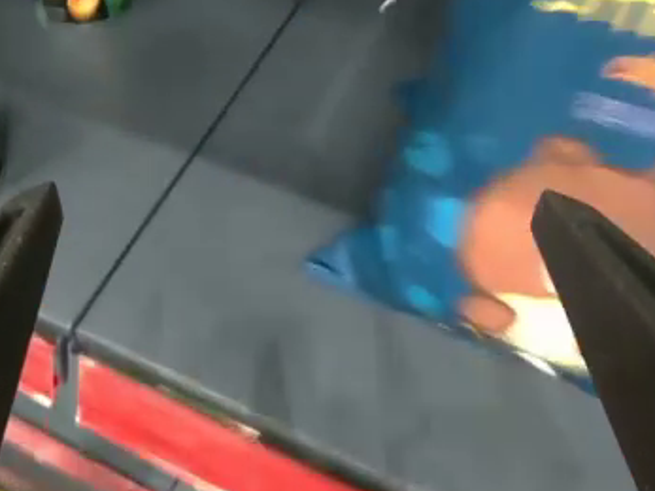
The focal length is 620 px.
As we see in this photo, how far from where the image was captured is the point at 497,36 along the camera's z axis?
0.219 meters

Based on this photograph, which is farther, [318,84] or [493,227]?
[318,84]

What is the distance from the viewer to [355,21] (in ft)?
1.383

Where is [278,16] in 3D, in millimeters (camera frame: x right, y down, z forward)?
(-34, -158, 417)

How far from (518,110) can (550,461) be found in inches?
6.11

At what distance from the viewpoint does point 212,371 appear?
283 mm

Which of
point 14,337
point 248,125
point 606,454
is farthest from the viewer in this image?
point 248,125

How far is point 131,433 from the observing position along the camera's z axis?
294 millimetres

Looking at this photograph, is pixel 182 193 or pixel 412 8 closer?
pixel 182 193

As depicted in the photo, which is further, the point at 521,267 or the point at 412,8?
the point at 412,8

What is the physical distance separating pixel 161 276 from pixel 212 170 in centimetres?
7.2

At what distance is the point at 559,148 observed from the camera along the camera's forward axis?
0.734 ft

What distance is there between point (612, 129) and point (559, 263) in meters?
0.121

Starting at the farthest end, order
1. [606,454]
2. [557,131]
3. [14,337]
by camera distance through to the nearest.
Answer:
[606,454] → [557,131] → [14,337]

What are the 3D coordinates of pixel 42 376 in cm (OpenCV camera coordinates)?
(-14.3, 6.6, 29.7)

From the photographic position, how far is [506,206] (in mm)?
240

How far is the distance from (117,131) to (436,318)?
0.210 meters

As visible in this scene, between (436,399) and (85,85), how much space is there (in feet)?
0.898

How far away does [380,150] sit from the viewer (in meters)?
0.363

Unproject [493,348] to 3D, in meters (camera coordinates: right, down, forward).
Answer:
(0.078, 0.049, 0.306)

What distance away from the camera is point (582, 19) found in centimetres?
20.6

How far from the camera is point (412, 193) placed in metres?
0.260

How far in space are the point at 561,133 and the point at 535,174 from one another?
0.017 m
